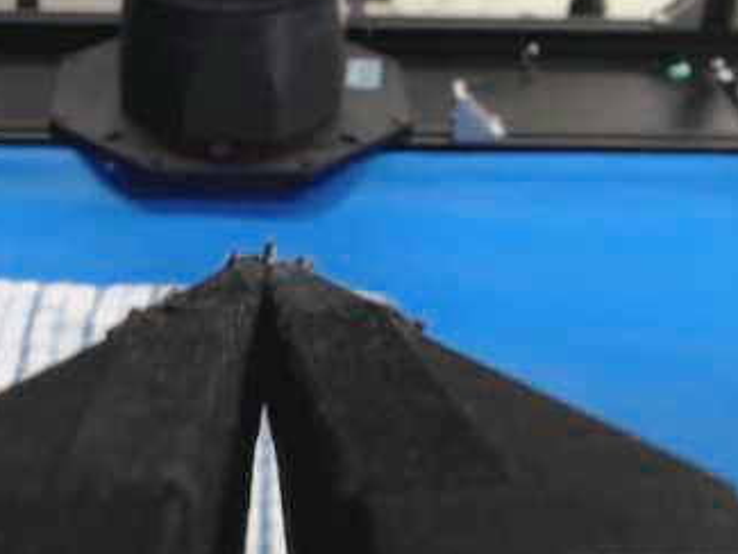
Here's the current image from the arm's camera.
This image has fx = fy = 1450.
Determine the distance from pixel [387, 266] to pixel [468, 66]. Give it in cm. Number only.
25.2
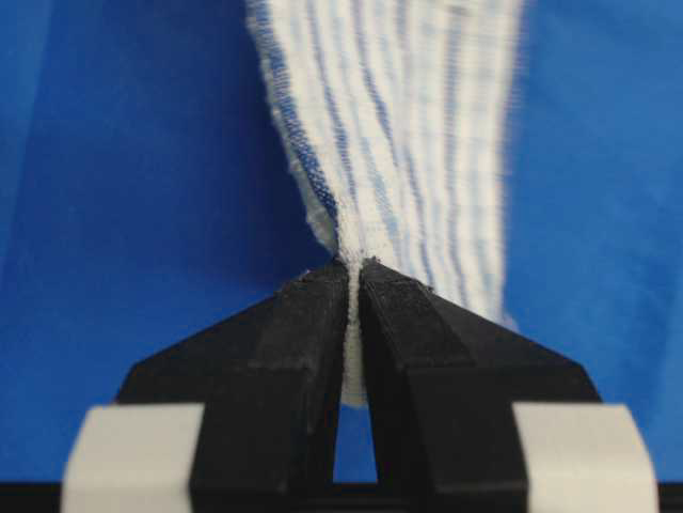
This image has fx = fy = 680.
Determine the distance from pixel [37, 420] to pixel [53, 451]. Give it in cm. Number only.
1.3
